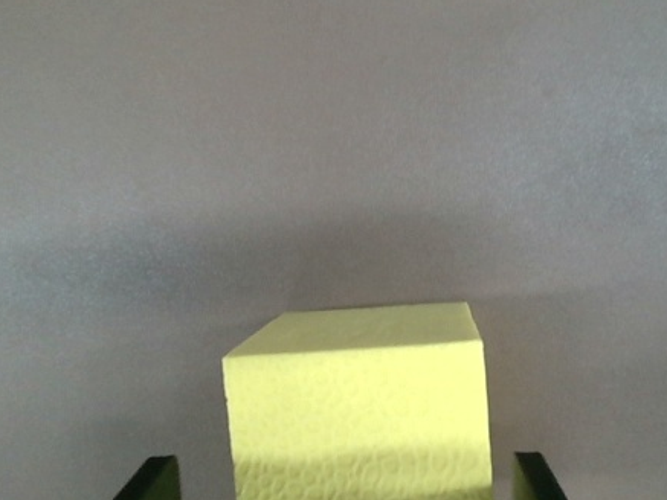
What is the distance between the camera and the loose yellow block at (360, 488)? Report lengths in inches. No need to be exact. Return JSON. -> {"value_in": 5}
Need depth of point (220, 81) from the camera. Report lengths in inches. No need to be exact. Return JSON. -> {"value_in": 8}
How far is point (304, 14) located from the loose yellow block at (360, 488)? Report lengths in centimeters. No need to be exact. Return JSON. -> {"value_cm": 15}
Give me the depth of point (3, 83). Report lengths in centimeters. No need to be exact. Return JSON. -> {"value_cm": 21}
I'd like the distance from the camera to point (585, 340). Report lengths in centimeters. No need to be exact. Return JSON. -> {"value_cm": 18}
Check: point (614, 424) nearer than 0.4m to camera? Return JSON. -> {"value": true}
